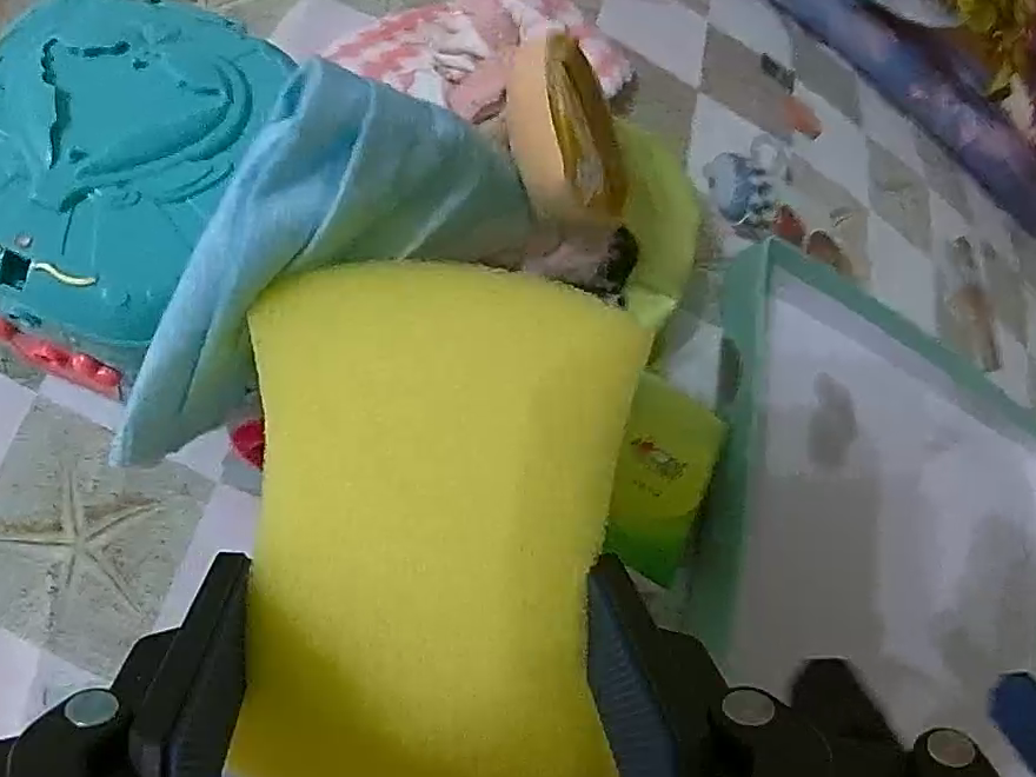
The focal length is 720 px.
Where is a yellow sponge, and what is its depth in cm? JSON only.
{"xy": [444, 412], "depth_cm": 11.9}
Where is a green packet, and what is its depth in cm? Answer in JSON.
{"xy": [672, 439], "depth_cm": 22.4}
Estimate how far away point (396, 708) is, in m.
0.104
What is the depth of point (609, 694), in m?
0.098
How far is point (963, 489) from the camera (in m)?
0.298
